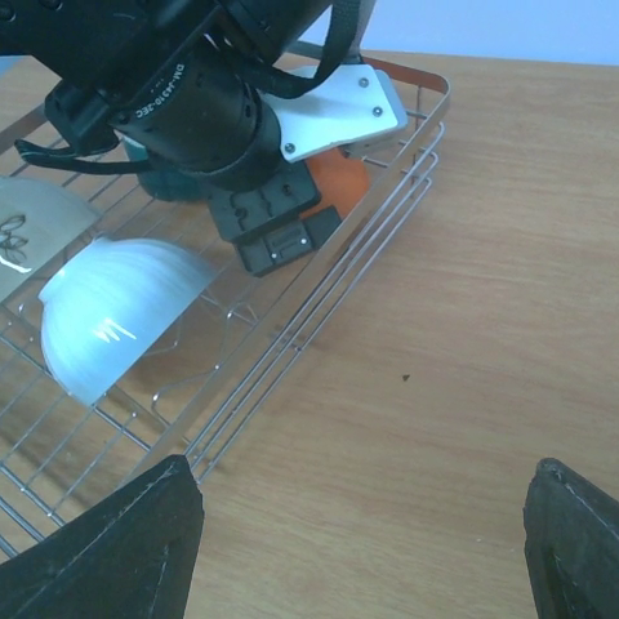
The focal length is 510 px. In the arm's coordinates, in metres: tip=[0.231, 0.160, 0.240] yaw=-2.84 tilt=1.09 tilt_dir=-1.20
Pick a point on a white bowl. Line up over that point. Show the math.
White bowl: at (115, 297)
Spot straight below the gripper: (417, 610)
Error right in the picture ≈ -0.152 m
Error up in the picture ≈ 0.137 m
Picture right, in the arm's axes = (cos(yaw), sin(yaw)) = (cos(-2.84), sin(-2.84)) = (-0.955, -0.297)
Picture up, in the arm's axes = (-sin(yaw), cos(yaw)) = (0.297, -0.955)
Move = error right · picture right + error up · picture up = -0.152 · (-0.955, -0.297) + 0.137 · (0.297, -0.955) = (0.186, -0.086) m
New position = tip + move = (0.231, 0.160) + (0.186, -0.086) = (0.417, 0.074) m
Distance to move = √(0.186² + (-0.086)²) = 0.205 m
Already lined up (within 0.02 m)? 0.205 ≥ 0.02, so no
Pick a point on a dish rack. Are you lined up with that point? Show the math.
Dish rack: at (38, 457)
Spot straight below the gripper: (417, 610)
Error right in the picture ≈ -0.266 m
Error up in the picture ≈ 0.094 m
Picture right, in the arm's axes = (cos(yaw), sin(yaw)) = (cos(-2.84), sin(-2.84)) = (-0.955, -0.297)
Picture up, in the arm's axes = (-sin(yaw), cos(yaw)) = (0.297, -0.955)
Move = error right · picture right + error up · picture up = -0.266 · (-0.955, -0.297) + 0.094 · (0.297, -0.955) = (0.282, -0.011) m
New position = tip + move = (0.231, 0.160) + (0.282, -0.011) = (0.513, 0.149) m
Distance to move = √(0.282² + (-0.011)²) = 0.282 m
Lined up (within 0.02 m)? 0.282 ≥ 0.02, so no
